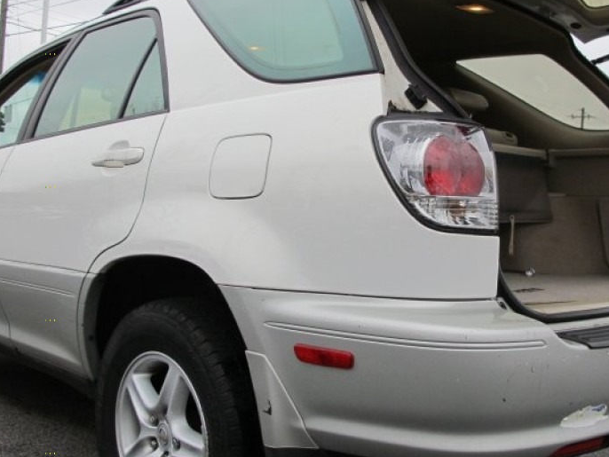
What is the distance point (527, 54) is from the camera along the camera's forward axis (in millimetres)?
3187

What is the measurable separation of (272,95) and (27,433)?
7.32ft

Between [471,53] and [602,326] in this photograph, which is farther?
[471,53]

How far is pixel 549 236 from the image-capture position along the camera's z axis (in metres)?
3.17

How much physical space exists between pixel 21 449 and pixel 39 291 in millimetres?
839

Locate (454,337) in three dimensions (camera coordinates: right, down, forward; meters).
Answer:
(0.33, 0.24, 1.53)

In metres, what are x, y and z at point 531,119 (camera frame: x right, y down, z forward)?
(1.16, -0.56, 3.49)

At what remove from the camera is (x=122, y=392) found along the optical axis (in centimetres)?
228

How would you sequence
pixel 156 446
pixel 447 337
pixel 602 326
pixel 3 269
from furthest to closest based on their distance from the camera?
pixel 3 269 > pixel 156 446 > pixel 602 326 > pixel 447 337

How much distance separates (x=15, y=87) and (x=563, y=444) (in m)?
3.12

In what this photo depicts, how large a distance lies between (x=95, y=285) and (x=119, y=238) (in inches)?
9.6

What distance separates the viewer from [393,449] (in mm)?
1637

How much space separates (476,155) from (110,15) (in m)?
1.83

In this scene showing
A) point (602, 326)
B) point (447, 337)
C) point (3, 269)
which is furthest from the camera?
point (3, 269)

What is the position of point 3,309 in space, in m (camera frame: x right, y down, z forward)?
(-1.29, 0.35, 3.00)

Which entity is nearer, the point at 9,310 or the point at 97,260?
the point at 97,260

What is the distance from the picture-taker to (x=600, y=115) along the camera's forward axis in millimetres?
3154

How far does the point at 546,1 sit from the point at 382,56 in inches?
53.7

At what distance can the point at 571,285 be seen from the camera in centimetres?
271

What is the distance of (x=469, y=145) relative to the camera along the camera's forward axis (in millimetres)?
1741

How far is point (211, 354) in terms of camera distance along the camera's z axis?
1944 mm

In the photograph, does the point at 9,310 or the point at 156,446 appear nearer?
the point at 156,446

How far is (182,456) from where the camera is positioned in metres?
2.08
